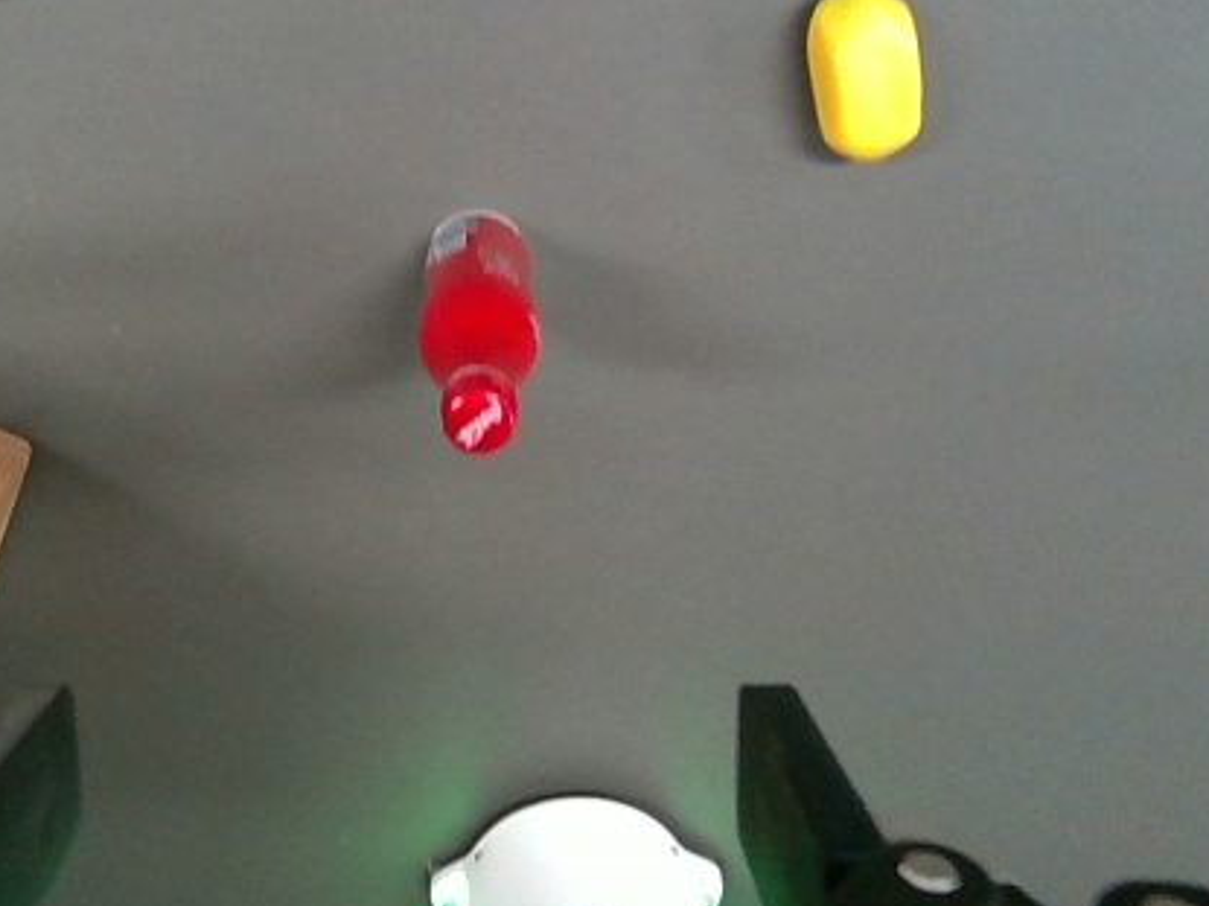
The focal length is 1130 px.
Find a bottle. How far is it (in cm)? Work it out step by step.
Pixel: (482, 342)
Endpoints: (420, 332), (537, 332)
Size in the image = 537 - 420 = 117 px
Actual size ~ 4.8 cm
Distance from the camera = focal length * actual size / size in the image = 1130 * 4.8 / 117 = 46.4 cm
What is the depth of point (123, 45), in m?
0.542
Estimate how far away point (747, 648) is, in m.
0.670
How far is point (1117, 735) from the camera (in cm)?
69.4
